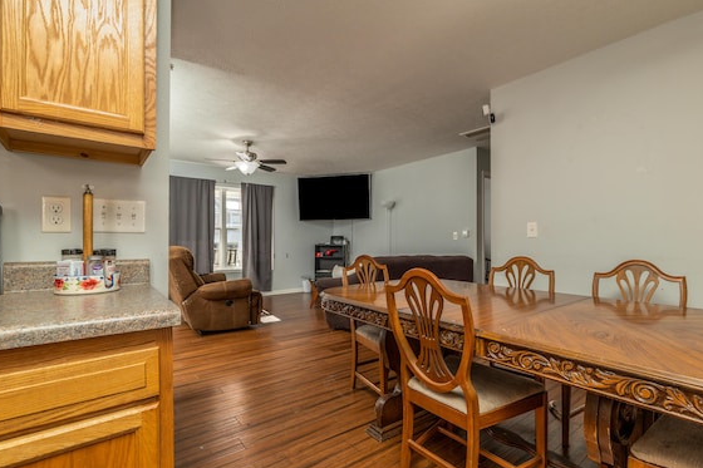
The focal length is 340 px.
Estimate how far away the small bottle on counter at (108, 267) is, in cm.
116.6
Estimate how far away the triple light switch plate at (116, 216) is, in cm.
128.6
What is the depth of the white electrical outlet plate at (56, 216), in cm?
119.6
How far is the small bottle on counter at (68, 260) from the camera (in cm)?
110.7
